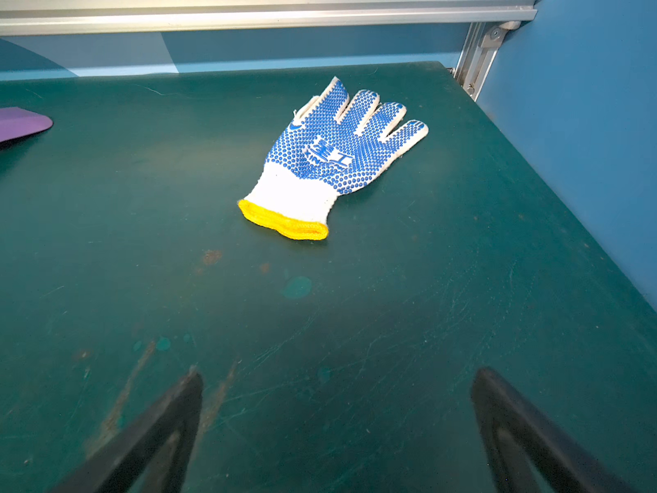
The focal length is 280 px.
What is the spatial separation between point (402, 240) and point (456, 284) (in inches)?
1.92

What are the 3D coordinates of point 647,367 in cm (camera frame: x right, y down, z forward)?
(19.4, 6.9, 17.0)

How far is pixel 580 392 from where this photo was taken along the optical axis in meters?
0.162

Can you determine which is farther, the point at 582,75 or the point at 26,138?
the point at 26,138

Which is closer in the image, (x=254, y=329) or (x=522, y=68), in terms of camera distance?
(x=254, y=329)

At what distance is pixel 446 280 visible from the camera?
19.8 cm

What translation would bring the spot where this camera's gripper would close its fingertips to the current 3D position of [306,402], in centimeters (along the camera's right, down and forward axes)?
(-1.2, 3.5, 5.8)

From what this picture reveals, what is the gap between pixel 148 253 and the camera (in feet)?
0.667

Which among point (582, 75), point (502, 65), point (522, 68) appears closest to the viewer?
point (582, 75)

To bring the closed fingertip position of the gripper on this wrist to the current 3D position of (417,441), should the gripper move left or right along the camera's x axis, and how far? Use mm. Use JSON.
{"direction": "right", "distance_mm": 46}

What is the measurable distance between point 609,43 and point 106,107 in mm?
495

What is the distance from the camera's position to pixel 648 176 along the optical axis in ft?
0.644

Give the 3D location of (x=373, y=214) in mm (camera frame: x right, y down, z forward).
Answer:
(38, -26, 228)

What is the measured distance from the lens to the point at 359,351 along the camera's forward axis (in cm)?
17.1

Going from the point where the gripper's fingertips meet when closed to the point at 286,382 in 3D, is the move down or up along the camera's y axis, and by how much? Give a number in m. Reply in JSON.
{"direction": "down", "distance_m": 0.027}

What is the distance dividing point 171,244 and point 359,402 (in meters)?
0.165

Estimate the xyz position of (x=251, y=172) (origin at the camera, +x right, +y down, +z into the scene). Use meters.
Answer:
(-0.071, -0.065, 0.252)

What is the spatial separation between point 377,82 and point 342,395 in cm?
34.1

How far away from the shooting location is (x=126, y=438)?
0.069m

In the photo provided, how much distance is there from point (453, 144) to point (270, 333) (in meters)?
0.249

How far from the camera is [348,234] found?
0.217m

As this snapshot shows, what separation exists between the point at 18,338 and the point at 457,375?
261mm

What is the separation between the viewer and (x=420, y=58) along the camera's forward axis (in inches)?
14.55

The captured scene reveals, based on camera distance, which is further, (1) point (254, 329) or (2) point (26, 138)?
(2) point (26, 138)

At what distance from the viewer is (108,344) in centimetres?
16.9

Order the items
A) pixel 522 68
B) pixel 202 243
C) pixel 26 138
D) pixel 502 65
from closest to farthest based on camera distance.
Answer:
1. pixel 202 243
2. pixel 26 138
3. pixel 522 68
4. pixel 502 65

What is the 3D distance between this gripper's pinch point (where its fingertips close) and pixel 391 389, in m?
0.078
